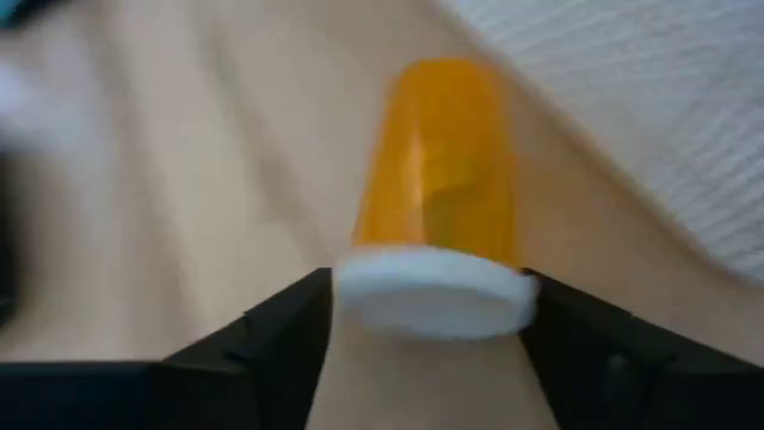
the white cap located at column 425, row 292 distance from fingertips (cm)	2.8
